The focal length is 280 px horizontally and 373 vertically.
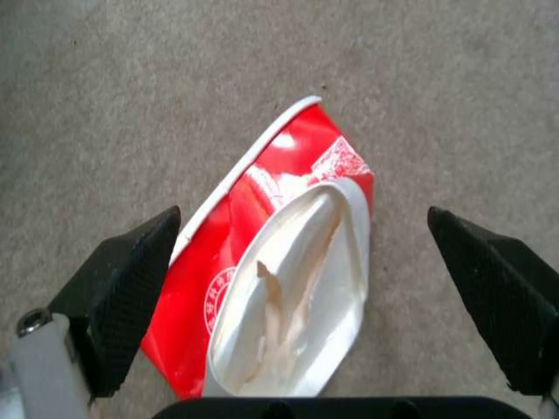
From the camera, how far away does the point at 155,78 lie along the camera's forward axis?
205mm

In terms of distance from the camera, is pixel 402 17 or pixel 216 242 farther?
pixel 402 17

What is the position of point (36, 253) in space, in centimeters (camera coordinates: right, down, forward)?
(-15.5, 2.1, 17.9)

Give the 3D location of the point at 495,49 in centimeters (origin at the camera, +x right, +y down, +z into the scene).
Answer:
(15.6, -8.7, 20.6)

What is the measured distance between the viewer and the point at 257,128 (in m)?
0.195

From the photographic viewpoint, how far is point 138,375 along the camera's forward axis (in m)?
0.166

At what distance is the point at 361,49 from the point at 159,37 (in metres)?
0.150

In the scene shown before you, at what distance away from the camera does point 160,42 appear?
8.34 inches

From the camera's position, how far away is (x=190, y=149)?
0.633 ft

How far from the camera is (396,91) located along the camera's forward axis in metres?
0.201

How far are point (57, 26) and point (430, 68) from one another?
28.0 cm

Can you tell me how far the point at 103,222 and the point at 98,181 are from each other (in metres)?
0.022

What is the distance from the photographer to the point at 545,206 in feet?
0.595

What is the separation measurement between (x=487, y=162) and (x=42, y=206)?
0.966ft

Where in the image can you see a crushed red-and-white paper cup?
[279,262]

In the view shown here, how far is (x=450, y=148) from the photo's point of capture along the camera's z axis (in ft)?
0.627
